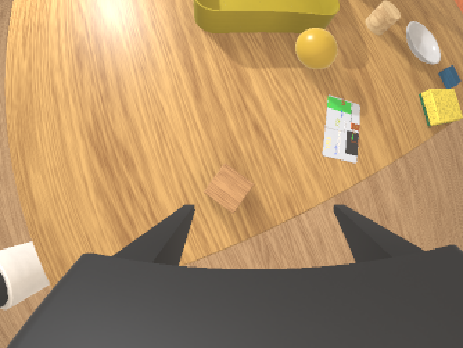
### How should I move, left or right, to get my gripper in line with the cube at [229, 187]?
left

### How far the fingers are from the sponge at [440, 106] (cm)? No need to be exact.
38cm

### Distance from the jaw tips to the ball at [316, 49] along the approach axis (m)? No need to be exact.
0.16m

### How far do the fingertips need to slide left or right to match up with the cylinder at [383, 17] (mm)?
right 207mm

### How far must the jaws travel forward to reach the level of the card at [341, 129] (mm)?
175mm

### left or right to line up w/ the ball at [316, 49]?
right

